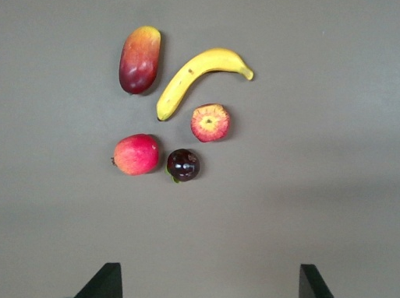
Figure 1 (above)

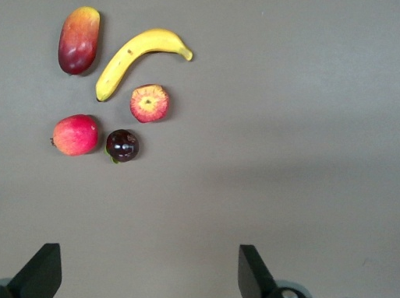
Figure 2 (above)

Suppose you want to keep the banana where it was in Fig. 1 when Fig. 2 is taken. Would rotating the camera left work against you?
no
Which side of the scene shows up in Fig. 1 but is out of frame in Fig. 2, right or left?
left
